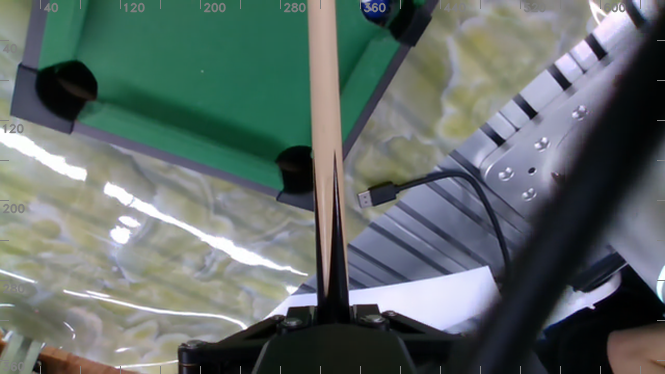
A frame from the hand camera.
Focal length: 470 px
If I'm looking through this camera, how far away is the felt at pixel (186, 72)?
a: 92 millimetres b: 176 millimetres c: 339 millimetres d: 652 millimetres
c
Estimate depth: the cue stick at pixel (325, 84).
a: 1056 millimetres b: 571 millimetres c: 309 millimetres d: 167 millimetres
d
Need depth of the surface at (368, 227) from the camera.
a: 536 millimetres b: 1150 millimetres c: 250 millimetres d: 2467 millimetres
a
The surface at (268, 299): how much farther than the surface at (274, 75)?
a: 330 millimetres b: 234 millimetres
b
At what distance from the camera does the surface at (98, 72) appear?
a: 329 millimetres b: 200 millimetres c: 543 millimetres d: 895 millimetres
a
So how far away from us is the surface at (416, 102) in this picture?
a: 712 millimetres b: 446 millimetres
b
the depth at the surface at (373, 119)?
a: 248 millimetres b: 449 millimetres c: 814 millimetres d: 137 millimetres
b
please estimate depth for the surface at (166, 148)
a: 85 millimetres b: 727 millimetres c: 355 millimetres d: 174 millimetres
c
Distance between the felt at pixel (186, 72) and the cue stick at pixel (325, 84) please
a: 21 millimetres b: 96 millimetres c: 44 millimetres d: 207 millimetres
d
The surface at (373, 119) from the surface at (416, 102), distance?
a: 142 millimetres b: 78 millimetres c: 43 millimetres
c
